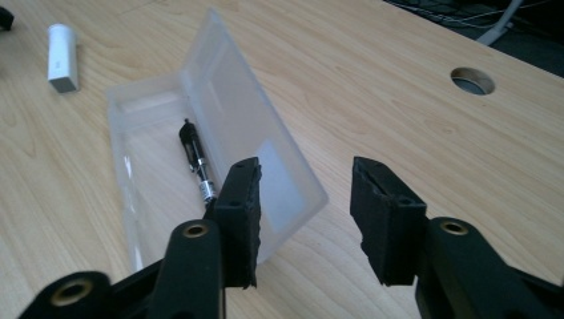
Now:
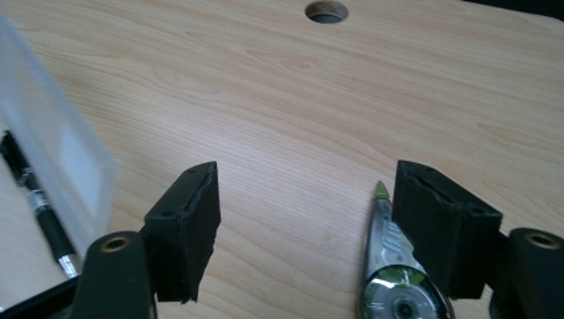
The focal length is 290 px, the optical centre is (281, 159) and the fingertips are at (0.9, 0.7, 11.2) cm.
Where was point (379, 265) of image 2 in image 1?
out of view
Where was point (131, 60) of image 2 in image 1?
[286, 81]
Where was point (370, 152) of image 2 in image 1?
[508, 238]
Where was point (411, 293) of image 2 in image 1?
out of view
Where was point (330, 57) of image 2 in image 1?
[473, 129]
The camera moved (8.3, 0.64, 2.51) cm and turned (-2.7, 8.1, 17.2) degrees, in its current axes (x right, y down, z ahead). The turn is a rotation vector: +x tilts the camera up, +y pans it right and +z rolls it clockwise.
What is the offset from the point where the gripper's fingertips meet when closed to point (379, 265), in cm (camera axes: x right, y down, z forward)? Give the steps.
Same point in image 1: out of view, so can't triangulate
Depth ≈ 16.4 cm
Right of the camera = (x − centre x) × depth ÷ focal length = (379 − 281) × 16.4 ÷ 290 = 5.5 cm
Down from the camera = (y − centre y) × depth ÷ focal length = (265 − 159) × 16.4 ÷ 290 = 6.0 cm
Offset = (right, down, depth) − fingertips = (5.5, 6.0, 16.4) − (0.9, 0.7, 11.2) = (4.6, 5.3, 5.2) cm
Between the fingers? no
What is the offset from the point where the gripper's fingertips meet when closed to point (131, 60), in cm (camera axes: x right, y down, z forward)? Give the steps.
Same point in image 1: (286, 81)
Lens distortion: small
With the camera's turn undone = (286, 81) rotated by (2.7, -8.1, -17.2) degrees = (219, 73)
Shift in x = 219 − 131 = 88 px
Pixels from centre = 219 − 281 = -62 px
Depth = (focal length × move right − pixels from centre × move ahead) ÷ shift = (290 × 8.3 − (-62) × 2.51) ÷ 88 = (2407 − (-155.62)) ÷ 88 = 2562.62 ÷ 88 = 29.1 cm
Right of the camera ≈ -15.2 cm
Down from the camera ≈ -10.1 cm
Offset = (right, down, depth) − fingertips = (-15.2, -10.1, 29.1) − (0.9, 0.7, 11.2) = (-16.1, -10.8, 17.9) cm
Between the fingers? no
